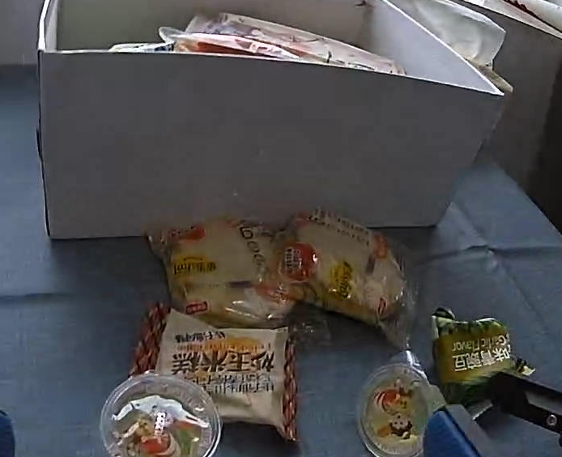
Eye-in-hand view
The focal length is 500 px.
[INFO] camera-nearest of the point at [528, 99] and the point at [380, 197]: point at [380, 197]
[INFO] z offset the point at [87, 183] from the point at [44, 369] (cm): 4.2
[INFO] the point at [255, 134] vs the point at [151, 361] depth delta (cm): 4.3
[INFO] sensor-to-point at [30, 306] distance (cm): 23.7
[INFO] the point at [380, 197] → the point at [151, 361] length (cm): 19.2
